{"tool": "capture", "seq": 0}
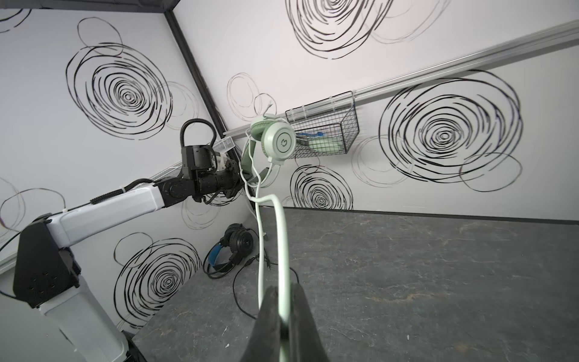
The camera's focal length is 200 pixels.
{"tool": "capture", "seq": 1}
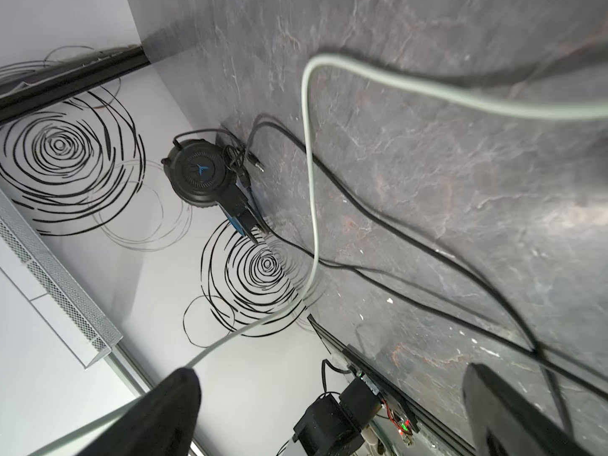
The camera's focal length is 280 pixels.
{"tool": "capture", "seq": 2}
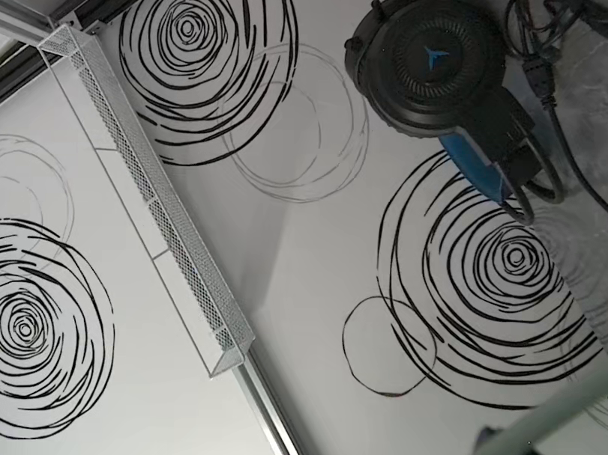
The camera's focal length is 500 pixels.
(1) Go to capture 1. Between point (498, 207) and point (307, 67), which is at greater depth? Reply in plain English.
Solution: Point (307, 67) is further.
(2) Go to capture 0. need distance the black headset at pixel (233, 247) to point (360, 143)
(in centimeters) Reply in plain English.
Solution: Somewhere around 60.0 centimetres.
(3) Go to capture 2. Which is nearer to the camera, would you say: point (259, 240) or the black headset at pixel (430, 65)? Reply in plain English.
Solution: The black headset at pixel (430, 65) is closest.
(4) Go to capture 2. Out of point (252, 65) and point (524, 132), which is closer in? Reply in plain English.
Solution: Point (524, 132) is nearer.
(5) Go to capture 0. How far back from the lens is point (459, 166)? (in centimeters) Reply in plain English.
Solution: The camera is 59.8 centimetres from point (459, 166).
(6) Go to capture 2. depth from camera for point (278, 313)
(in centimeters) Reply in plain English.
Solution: Roughly 70.1 centimetres.
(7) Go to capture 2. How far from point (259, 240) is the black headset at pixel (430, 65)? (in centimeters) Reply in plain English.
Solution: The distance is about 37.4 centimetres.
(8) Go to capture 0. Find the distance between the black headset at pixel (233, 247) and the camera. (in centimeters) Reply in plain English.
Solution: I'd say 77.8 centimetres.
